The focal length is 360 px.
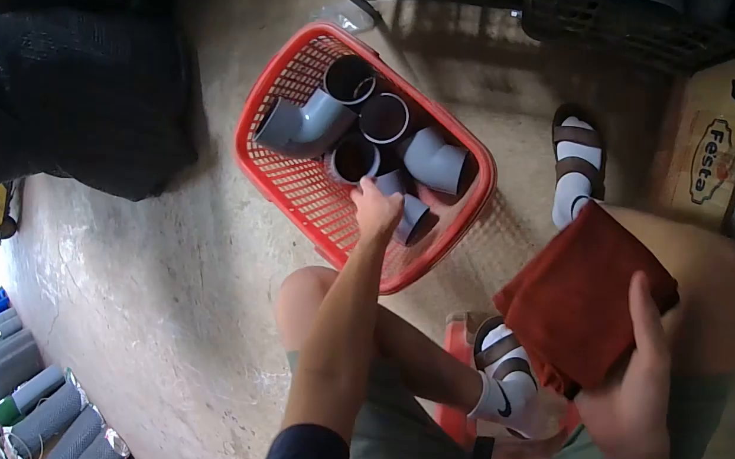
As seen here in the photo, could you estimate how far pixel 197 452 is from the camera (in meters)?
1.487

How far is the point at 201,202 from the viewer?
106.7 centimetres

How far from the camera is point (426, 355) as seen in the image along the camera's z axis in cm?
49.5

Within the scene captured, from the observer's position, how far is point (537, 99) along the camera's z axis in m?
0.655

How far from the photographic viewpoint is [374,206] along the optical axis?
0.540 meters

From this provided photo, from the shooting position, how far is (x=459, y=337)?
0.710 meters

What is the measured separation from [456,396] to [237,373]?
97.6 cm

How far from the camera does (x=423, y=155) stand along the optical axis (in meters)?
0.674

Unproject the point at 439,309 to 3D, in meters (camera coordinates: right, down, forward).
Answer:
(0.170, 0.191, 0.838)

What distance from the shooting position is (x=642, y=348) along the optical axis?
17.4 centimetres

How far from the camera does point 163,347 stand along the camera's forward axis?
53.43 inches

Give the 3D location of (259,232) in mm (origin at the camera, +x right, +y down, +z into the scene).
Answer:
(-301, 4, 978)

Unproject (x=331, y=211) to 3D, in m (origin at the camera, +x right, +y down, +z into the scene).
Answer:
(-0.073, -0.035, 0.720)

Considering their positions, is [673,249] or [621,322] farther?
[673,249]

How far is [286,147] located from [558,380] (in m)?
0.562

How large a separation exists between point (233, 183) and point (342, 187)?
38.4 cm

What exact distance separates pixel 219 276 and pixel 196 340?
0.356 metres

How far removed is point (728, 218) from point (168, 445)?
248.7 centimetres

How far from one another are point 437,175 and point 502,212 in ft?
0.604
